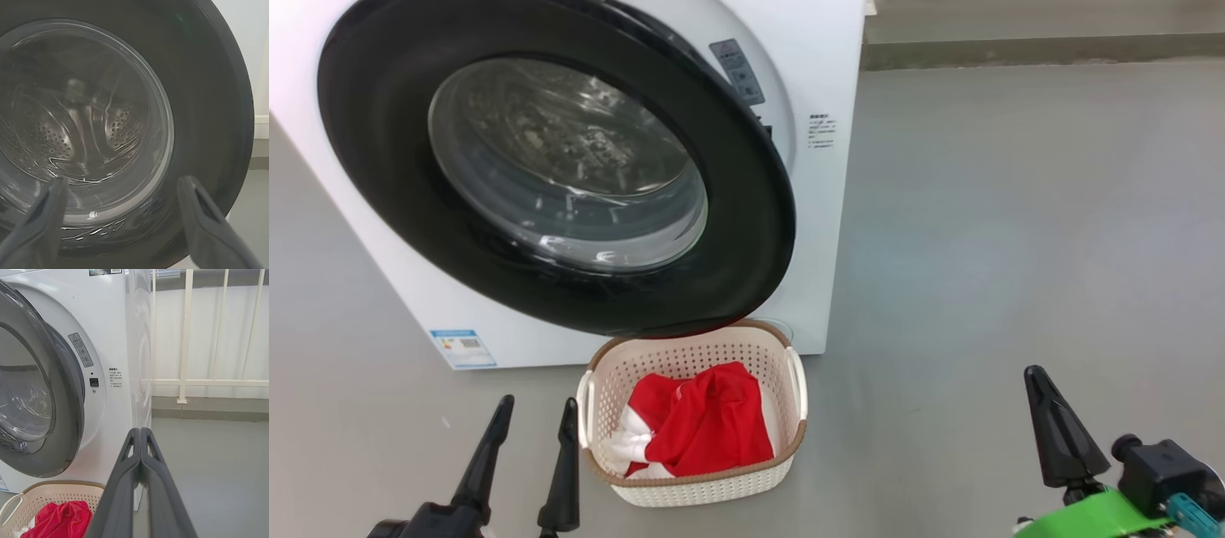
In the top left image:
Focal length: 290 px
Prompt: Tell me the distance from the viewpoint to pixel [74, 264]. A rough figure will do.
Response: ~0.43 meters

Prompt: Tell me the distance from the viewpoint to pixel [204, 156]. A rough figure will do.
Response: ~0.38 meters

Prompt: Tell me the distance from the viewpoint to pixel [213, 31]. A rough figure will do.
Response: ~0.31 meters

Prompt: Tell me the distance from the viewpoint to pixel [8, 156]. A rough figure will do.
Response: ~0.46 meters

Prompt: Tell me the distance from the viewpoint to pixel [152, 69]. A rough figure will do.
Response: ~0.37 meters

